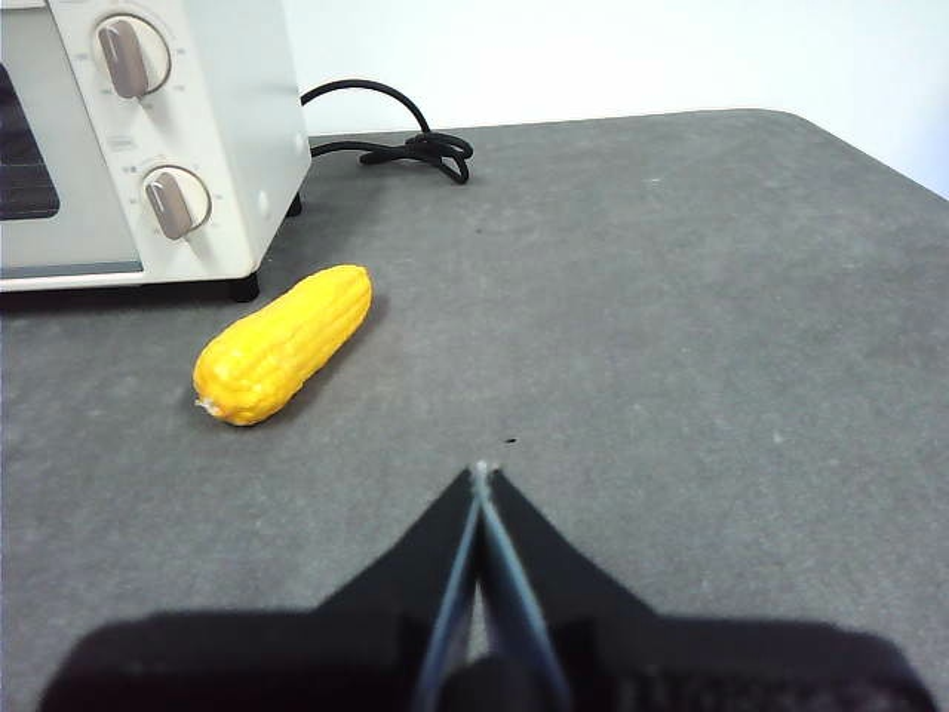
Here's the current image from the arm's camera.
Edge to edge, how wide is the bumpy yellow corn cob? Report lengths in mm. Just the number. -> 42
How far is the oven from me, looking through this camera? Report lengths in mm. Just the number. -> 350
